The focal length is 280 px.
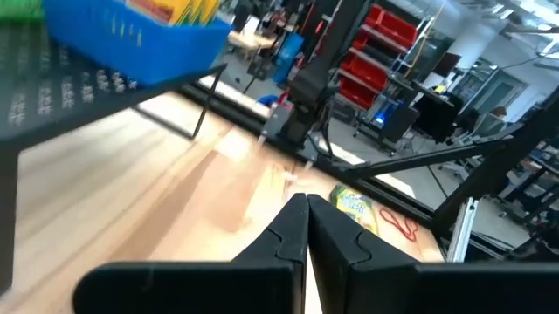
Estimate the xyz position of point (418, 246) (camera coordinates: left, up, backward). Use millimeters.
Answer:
(-253, -160, -518)

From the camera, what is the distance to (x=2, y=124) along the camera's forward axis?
14.0 centimetres

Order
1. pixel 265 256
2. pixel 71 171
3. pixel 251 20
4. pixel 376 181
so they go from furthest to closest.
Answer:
1. pixel 251 20
2. pixel 376 181
3. pixel 71 171
4. pixel 265 256

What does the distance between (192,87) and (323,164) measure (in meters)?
0.313

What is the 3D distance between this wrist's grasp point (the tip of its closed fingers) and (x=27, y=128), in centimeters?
15.0

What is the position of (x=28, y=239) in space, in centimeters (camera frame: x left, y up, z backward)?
(20.9, -6.6, -23.1)

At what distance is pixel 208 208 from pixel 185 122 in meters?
0.201

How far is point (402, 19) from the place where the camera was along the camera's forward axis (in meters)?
3.637

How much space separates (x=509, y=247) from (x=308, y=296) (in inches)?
24.94

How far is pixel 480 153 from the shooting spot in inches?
20.18

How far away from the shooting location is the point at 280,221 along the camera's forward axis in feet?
0.261

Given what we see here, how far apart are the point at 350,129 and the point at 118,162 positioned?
3.717m

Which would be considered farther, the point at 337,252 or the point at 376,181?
the point at 376,181

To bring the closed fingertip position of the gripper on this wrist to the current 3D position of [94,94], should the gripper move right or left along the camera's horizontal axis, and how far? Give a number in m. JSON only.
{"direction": "left", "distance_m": 0.140}

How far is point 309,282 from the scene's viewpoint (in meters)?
0.333

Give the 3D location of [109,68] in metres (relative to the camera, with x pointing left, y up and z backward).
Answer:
(0.142, 0.075, -0.231)

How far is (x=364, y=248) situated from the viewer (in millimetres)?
64

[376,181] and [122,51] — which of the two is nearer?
[122,51]

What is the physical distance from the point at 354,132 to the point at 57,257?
3844 mm

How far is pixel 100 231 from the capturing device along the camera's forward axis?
265mm

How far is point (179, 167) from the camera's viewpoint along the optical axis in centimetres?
39.0

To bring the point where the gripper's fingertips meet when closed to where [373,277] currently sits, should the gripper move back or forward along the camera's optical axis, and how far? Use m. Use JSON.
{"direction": "back", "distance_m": 0.063}

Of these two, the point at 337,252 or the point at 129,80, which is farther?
the point at 129,80

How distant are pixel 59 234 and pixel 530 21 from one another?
5.265 meters

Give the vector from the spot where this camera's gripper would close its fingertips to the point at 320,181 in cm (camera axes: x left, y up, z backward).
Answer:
(-6.6, -2.4, -43.8)

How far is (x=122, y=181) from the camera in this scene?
32.4cm

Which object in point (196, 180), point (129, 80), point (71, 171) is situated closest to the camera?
point (129, 80)
